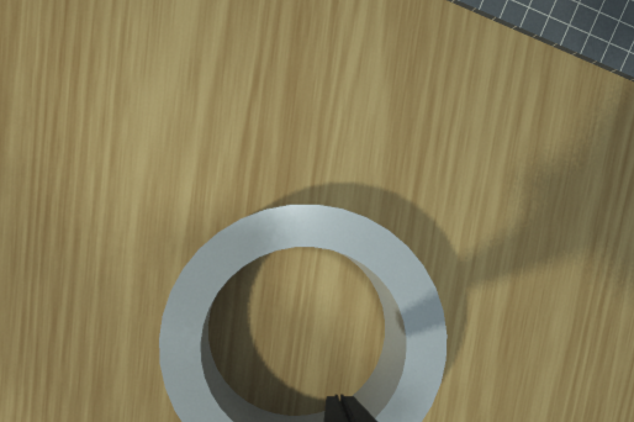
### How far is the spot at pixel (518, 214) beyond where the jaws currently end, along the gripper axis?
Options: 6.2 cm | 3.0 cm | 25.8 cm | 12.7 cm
6.2 cm

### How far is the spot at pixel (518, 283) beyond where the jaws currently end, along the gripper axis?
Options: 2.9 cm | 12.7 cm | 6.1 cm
6.1 cm

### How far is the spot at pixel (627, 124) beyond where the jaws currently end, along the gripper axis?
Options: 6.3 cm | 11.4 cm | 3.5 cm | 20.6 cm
6.3 cm

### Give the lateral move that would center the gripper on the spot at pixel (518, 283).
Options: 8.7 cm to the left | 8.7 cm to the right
8.7 cm to the right

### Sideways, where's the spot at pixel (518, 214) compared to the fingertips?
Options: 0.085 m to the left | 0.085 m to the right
0.085 m to the right

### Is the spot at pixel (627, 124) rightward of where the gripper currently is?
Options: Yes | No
Yes

